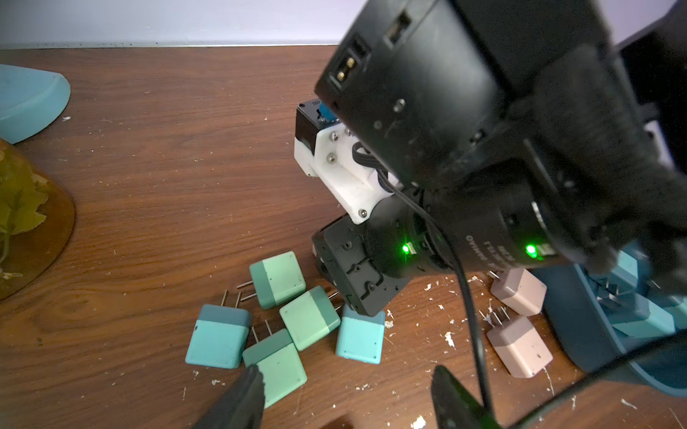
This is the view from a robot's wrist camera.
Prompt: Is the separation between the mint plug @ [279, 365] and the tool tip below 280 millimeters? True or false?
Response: True

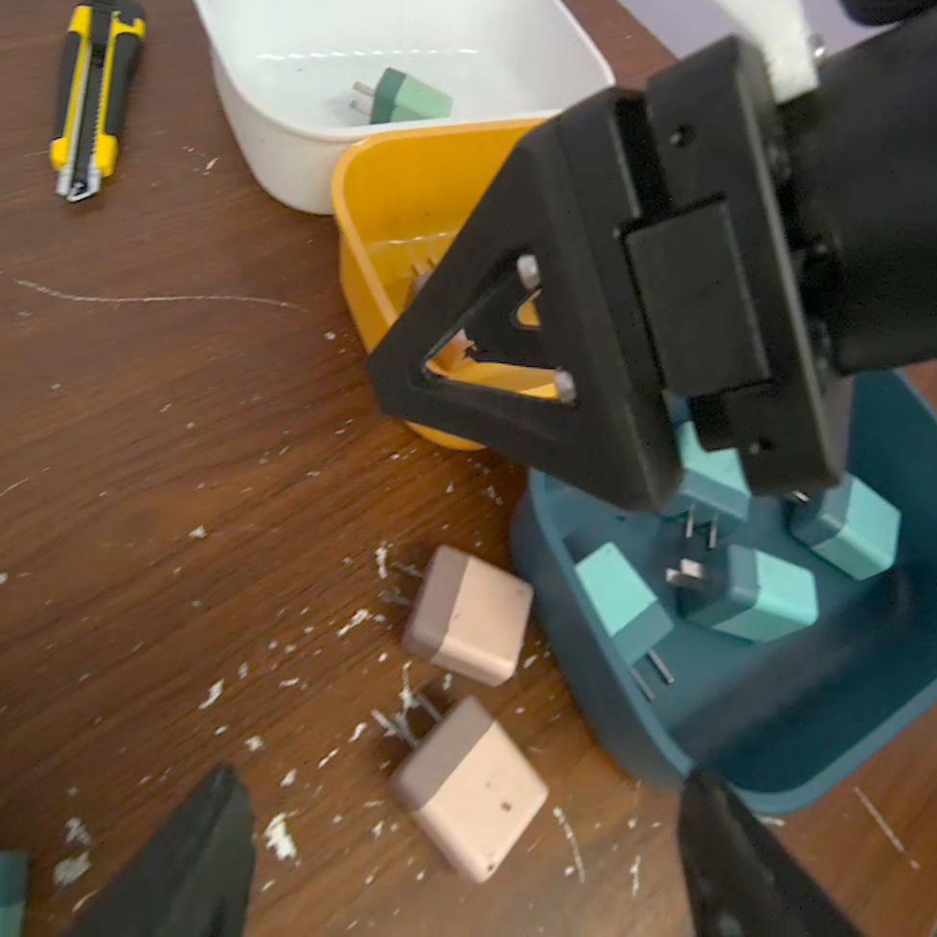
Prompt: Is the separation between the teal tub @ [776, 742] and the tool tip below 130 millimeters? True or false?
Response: False

